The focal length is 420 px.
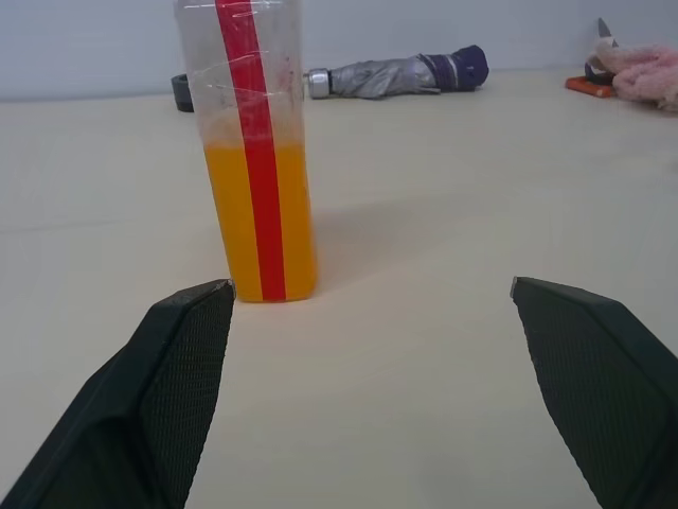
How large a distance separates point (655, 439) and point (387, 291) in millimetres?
165

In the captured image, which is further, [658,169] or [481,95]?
[481,95]

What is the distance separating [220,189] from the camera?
185 millimetres

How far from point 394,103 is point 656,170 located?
29.8 centimetres

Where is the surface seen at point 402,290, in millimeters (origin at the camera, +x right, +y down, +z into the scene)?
(31, 17, 224)

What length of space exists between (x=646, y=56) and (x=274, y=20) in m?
0.557

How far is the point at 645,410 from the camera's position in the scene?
6.2 cm

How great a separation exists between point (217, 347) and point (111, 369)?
2.9 cm

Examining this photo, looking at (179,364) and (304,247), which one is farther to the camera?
(304,247)

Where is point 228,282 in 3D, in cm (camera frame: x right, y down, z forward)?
(-2.7, 0.6, 10.2)

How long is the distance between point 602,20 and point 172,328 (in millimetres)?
846

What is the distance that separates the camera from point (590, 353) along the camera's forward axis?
7.4 centimetres

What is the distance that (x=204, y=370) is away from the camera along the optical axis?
0.267 feet

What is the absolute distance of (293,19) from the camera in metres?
0.158

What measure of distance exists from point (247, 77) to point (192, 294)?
0.109m

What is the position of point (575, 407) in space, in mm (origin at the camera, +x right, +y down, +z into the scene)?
(43, 28, 78)

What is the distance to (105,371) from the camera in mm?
64

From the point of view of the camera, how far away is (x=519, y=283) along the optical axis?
102 mm

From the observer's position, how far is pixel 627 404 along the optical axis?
0.065 metres

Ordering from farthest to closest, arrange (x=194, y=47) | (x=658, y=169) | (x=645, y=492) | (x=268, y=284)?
1. (x=658, y=169)
2. (x=268, y=284)
3. (x=194, y=47)
4. (x=645, y=492)

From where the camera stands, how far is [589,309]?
7.6 cm

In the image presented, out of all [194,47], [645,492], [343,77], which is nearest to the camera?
[645,492]

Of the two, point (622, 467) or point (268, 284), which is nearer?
point (622, 467)
